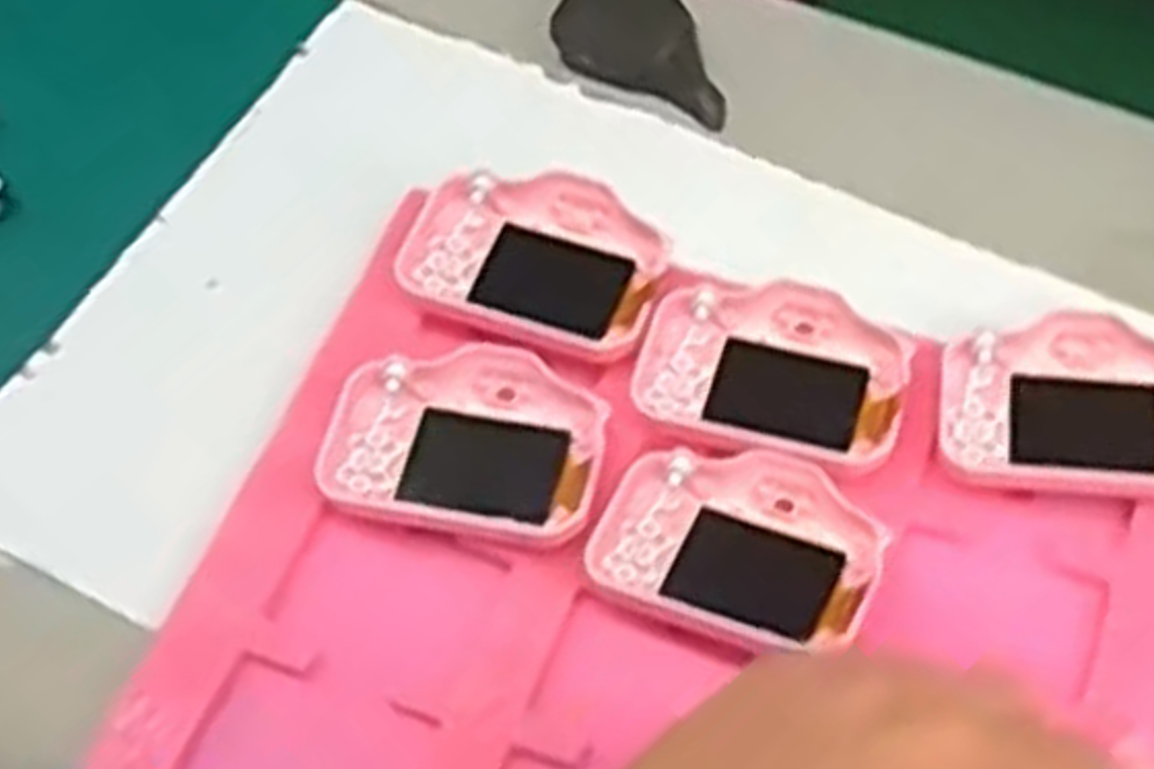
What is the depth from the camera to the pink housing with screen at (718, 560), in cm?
45.6
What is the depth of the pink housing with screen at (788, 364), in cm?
48.1
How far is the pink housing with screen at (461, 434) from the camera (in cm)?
47.1
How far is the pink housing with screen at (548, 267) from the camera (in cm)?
50.3
